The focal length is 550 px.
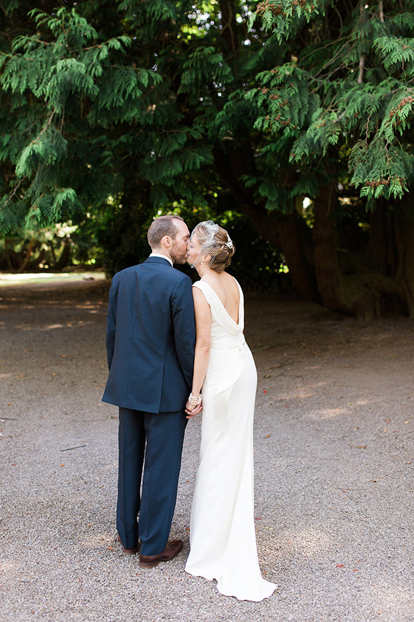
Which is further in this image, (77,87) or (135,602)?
(77,87)

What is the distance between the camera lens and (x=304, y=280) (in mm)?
10688

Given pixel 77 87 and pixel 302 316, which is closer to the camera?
pixel 77 87

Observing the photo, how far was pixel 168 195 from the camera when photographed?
27.3 ft

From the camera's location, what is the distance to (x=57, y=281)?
2202 cm

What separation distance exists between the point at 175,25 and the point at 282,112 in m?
2.00

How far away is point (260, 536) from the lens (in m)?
3.51

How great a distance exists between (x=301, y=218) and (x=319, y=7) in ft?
18.9

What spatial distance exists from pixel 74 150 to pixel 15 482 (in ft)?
12.9

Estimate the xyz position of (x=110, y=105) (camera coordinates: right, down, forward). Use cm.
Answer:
(-105, -224, 603)

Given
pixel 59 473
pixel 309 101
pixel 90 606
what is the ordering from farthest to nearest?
pixel 309 101 > pixel 59 473 > pixel 90 606

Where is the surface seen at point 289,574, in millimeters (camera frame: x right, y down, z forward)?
(460, 1464, 3084)

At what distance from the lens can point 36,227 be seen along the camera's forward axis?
654 centimetres

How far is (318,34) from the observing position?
6.73 metres

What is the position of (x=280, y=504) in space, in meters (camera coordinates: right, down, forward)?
(0.52, 1.37, 3.92)

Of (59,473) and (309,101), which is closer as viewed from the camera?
(59,473)

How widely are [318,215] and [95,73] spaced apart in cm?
487

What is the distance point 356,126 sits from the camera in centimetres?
552

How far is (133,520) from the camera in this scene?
3.24 metres

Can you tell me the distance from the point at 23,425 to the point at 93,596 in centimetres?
320

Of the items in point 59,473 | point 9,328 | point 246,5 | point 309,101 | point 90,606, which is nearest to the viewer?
point 90,606

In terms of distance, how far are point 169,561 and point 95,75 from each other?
479 cm

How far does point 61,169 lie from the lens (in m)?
6.37
